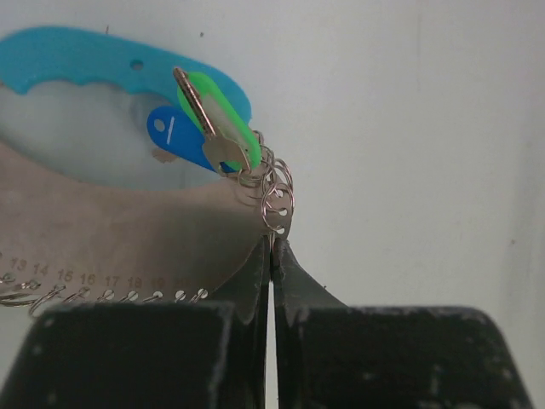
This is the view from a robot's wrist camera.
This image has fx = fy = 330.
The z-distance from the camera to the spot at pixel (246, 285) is 93 millimeters.
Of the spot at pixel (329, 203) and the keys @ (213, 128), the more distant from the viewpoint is the spot at pixel (329, 203).
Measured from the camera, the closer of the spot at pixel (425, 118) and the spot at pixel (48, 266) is the spot at pixel (48, 266).
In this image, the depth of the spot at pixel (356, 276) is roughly 221 millimeters.
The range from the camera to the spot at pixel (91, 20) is 154 millimeters.
